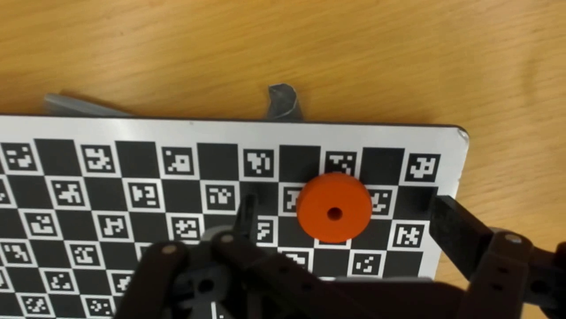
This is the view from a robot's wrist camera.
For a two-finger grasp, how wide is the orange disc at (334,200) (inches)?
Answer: 1.4in
